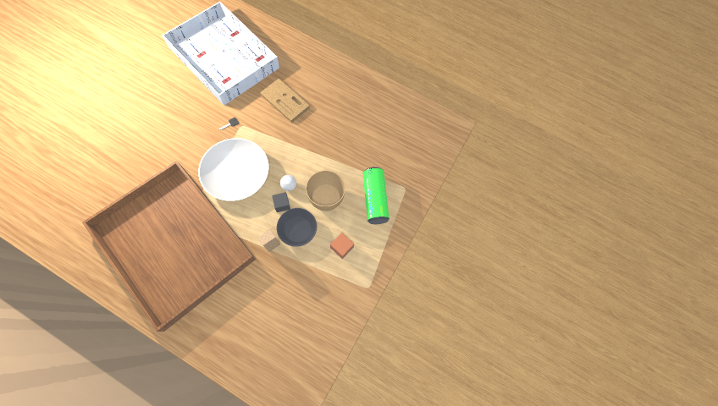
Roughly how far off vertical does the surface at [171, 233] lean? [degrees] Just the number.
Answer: 90
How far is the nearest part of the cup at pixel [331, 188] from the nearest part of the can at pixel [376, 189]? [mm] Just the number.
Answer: 52
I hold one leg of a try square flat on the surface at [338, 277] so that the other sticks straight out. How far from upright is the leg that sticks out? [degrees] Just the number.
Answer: 2
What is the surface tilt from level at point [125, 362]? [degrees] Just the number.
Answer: 90
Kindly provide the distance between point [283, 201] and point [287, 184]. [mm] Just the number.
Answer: 44
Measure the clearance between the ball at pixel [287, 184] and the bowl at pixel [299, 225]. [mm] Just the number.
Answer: 50
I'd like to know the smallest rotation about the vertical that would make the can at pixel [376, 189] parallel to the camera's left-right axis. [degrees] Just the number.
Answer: 85
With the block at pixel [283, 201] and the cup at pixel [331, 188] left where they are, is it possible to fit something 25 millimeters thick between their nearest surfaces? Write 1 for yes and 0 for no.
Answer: 1
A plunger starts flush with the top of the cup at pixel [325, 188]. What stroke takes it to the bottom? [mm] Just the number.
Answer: 61
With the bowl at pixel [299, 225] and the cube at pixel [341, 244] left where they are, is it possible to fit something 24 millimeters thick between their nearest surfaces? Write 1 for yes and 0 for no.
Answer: 1
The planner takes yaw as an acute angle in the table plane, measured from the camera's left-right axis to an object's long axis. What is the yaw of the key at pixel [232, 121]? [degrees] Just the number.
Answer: 35
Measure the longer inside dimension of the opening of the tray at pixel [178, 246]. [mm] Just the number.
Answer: 297
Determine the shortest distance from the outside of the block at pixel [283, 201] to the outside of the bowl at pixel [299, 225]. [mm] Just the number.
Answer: 8
